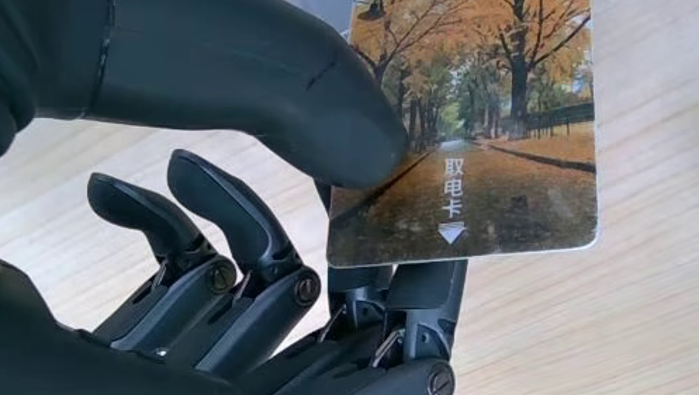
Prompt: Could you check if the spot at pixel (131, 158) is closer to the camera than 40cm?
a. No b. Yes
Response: b.

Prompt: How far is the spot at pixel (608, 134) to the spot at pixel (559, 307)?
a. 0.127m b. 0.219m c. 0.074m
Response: c.

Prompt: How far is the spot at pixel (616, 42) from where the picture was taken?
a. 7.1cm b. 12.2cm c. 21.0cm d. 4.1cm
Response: c.

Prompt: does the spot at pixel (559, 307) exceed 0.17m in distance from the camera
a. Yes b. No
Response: a.

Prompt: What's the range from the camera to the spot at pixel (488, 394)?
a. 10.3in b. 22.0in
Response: a.

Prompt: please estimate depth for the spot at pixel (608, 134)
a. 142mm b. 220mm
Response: b.

